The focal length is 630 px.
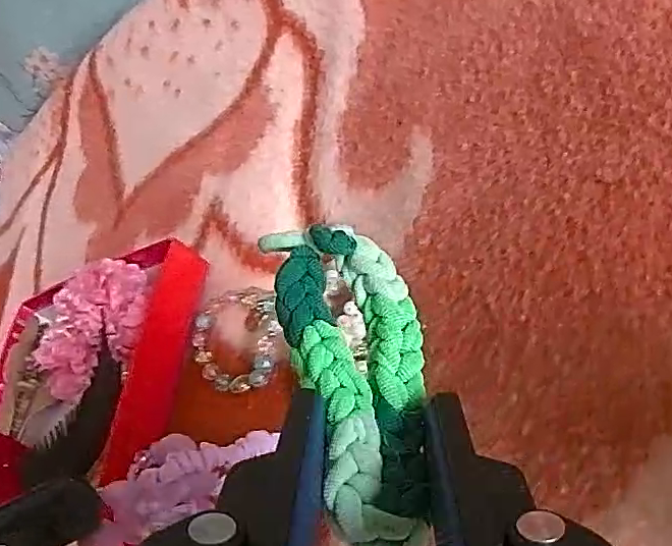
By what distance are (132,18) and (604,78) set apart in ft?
1.31

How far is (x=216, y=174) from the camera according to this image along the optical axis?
15.01 inches

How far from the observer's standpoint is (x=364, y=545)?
11.1 cm

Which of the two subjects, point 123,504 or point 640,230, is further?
point 123,504

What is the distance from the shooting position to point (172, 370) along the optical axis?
310mm

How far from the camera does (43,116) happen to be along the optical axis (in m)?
0.58

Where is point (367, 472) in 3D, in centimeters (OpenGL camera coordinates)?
(0.6, -3.9, -11.8)

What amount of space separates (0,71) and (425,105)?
522mm

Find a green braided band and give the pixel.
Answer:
[355,363]

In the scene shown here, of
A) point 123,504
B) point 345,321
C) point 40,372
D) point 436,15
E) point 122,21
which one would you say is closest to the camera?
point 345,321

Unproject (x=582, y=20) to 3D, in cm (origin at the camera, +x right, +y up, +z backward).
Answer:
(9.8, 10.0, -22.2)

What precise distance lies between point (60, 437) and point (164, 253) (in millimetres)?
127

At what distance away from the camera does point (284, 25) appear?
0.39 m

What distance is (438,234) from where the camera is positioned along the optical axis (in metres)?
0.25

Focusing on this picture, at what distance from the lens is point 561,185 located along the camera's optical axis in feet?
0.67

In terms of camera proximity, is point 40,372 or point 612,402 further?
point 40,372

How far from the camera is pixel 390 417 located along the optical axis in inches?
4.99
